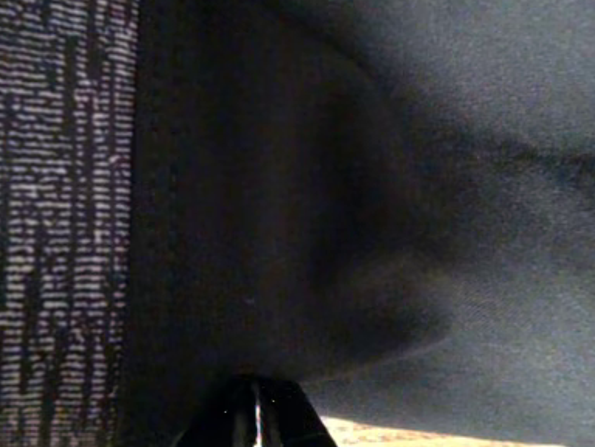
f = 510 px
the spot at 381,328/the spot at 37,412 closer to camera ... spot at 37,412
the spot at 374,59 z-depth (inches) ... 4.3
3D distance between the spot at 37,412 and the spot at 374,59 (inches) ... 3.6
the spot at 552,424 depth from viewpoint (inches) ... 5.3
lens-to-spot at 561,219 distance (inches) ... 5.1
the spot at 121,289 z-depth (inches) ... 2.8
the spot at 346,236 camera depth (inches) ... 4.3
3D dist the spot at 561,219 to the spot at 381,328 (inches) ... 2.1
